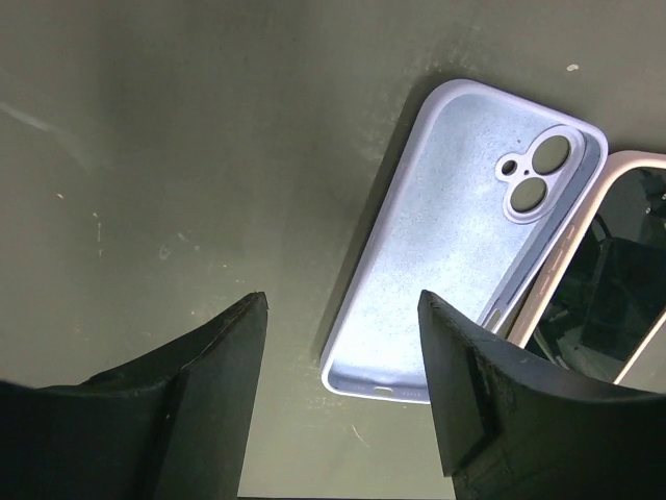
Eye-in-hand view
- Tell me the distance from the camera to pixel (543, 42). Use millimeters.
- 138 millimeters.
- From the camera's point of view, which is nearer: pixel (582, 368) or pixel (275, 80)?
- Pixel (275, 80).
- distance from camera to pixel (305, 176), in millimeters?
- 152 millimeters.
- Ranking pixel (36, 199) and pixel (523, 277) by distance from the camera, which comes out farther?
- Pixel (523, 277).
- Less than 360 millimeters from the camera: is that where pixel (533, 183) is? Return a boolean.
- True
